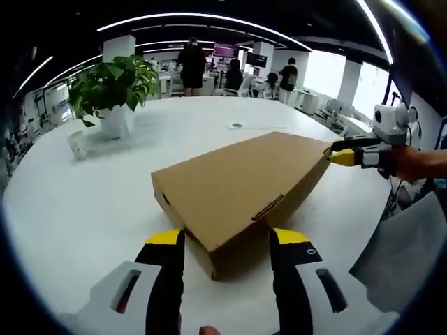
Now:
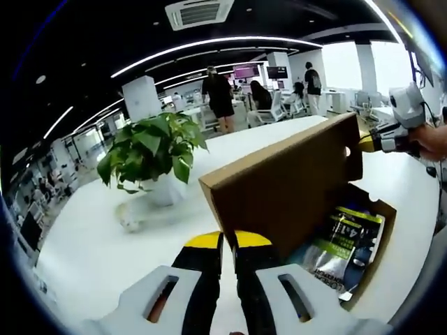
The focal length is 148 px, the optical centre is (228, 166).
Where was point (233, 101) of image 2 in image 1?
[204, 75]
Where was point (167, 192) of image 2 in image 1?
[118, 126]
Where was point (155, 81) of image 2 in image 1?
[137, 42]
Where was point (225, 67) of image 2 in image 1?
[208, 43]
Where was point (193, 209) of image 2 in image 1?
[134, 142]
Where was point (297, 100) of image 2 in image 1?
[267, 89]
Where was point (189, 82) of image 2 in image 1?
[169, 50]
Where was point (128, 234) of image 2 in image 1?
[75, 163]
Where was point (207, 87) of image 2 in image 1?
[183, 55]
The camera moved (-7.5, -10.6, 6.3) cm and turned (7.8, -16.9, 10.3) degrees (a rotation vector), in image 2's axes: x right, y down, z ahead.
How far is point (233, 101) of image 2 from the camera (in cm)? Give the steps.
Same point in image 1: (204, 75)
Lens distortion: too large to triangulate
Estimated depth ≈ 309.2 cm
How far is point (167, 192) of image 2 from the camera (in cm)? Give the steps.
Same point in image 1: (118, 126)
Lens distortion: too large to triangulate
Estimated depth ≈ 44.0 cm
